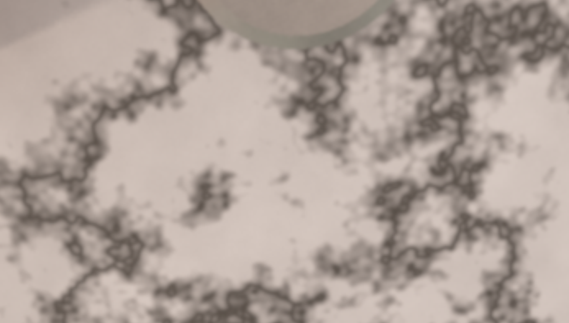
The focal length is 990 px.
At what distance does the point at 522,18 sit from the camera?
0.36 metres

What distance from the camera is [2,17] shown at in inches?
13.49

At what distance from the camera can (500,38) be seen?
1.181ft

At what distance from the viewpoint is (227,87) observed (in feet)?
1.18

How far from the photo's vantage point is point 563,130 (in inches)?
14.76
